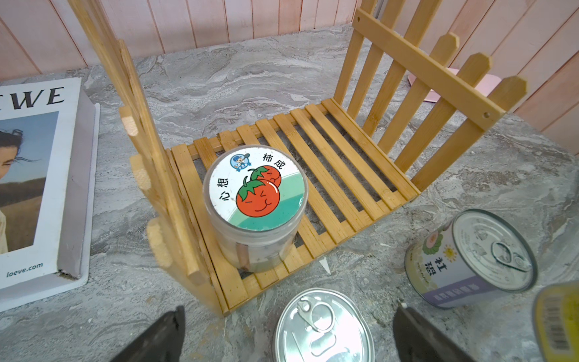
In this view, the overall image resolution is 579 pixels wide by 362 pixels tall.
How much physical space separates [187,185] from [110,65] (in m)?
0.157

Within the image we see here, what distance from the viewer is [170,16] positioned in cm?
44.5

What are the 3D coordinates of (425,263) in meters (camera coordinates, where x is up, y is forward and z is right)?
(-0.081, 0.232, 0.144)

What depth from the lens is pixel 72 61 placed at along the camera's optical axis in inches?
16.38

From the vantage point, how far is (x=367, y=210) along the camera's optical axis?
0.276 meters

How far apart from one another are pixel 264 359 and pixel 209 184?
0.159 meters

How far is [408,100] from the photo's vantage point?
282 millimetres

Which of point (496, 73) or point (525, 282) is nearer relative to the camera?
point (525, 282)

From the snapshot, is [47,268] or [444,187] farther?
[444,187]

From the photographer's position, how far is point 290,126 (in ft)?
1.123

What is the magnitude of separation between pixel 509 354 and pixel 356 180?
0.231 metres

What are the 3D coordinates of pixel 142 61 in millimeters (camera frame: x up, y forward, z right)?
(208, 425, -274)

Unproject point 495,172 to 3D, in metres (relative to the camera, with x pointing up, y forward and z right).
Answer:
(0.013, 0.375, 0.345)

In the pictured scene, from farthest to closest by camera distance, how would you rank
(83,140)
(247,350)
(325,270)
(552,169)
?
(552,169), (83,140), (325,270), (247,350)

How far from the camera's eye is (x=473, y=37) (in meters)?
0.552

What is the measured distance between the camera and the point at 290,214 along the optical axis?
0.164 meters

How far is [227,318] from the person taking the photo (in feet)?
0.701

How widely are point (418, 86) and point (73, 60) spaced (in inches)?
22.69

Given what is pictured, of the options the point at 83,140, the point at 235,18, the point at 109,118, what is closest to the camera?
the point at 83,140

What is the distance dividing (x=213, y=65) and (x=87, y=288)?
38.4cm

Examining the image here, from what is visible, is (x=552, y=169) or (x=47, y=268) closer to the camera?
(x=47, y=268)

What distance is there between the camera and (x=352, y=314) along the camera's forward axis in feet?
0.582

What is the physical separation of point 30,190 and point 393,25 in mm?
421
